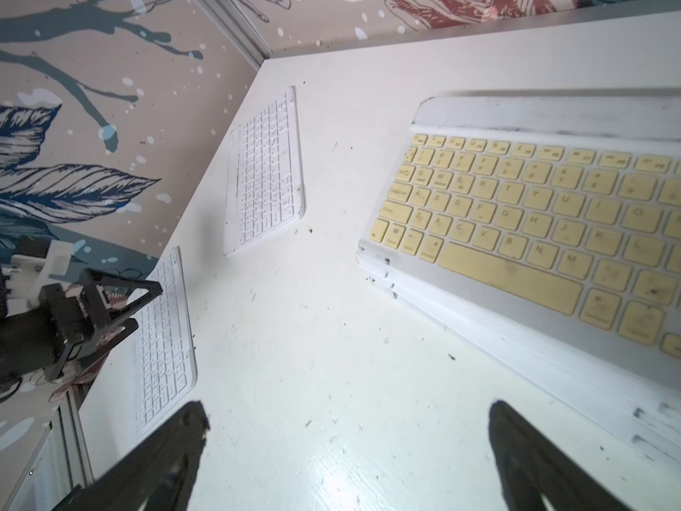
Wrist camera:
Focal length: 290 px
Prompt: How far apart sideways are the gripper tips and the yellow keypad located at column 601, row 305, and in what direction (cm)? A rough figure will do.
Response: right 14 cm

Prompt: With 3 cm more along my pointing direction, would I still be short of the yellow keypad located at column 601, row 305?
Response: yes

